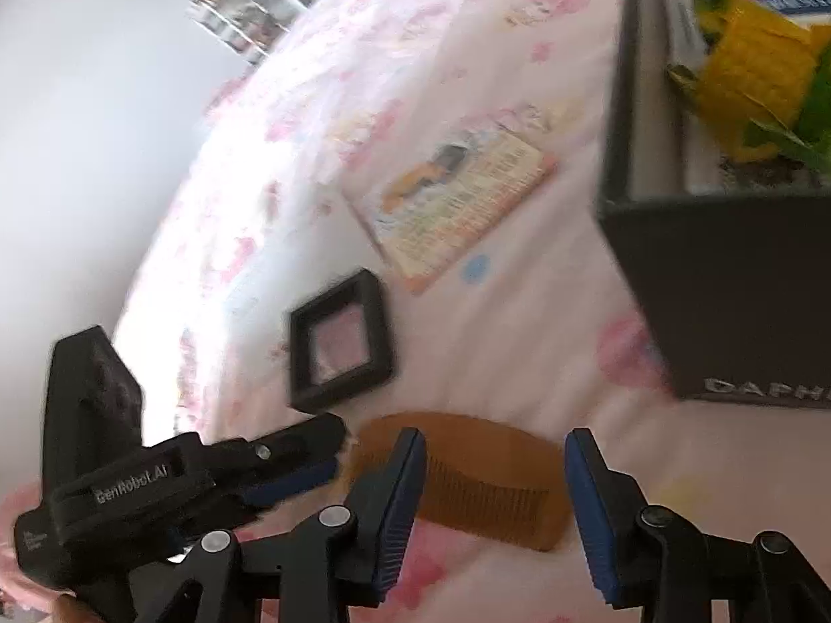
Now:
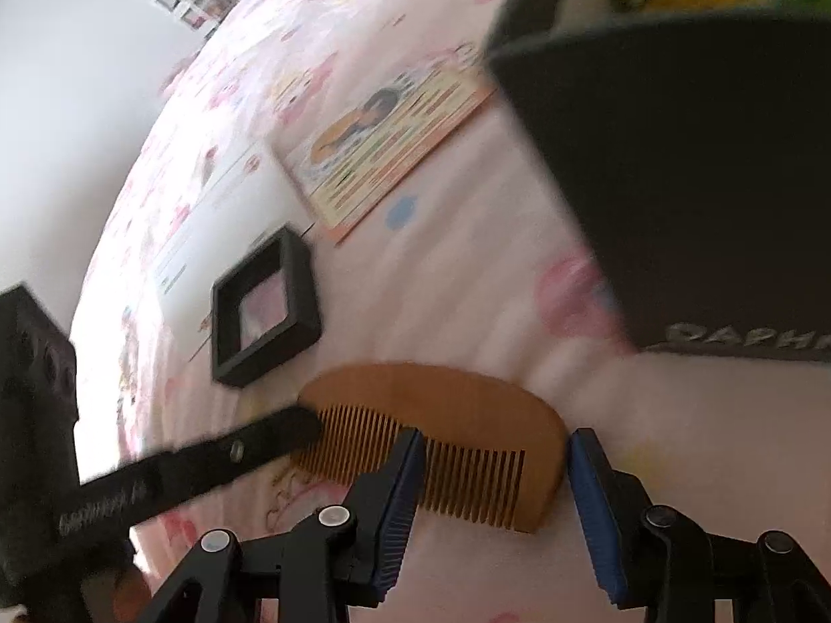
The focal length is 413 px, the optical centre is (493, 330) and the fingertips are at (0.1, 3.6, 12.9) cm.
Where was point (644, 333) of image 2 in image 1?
[685, 386]
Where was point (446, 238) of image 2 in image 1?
[517, 296]
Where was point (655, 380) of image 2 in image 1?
[694, 424]
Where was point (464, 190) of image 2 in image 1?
[534, 253]
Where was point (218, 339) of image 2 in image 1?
[295, 370]
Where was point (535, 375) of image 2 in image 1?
[594, 419]
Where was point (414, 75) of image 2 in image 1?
[482, 135]
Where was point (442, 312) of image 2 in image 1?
[513, 364]
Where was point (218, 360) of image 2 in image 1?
[295, 389]
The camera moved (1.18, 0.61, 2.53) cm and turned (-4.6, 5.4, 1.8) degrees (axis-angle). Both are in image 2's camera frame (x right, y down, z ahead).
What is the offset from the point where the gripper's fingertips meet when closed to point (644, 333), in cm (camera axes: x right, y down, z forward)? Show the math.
Same point in image 1: (685, 386)
Lens distortion: too large to triangulate
Depth by eye ≈ 11.3 cm
Right of the camera ≈ 4.3 cm
Down from the camera ≈ 0.1 cm
Offset = (right, down, depth) − fingertips = (4.3, 0.1, 11.3) − (0.1, 3.6, 12.9) = (4.2, -3.5, -1.6) cm
Between the fingers? no
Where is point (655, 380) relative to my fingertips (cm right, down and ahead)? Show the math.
Same point in image 1: (694, 424)
Lens distortion: too large to triangulate
Depth by eye ≈ 11.9 cm
Right of the camera ≈ 5.0 cm
Down from the camera ≈ 1.5 cm
Offset = (right, down, depth) − fingertips = (5.0, 1.5, 11.9) − (0.1, 3.6, 12.9) = (4.9, -2.1, -1.0) cm
Between the fingers? no
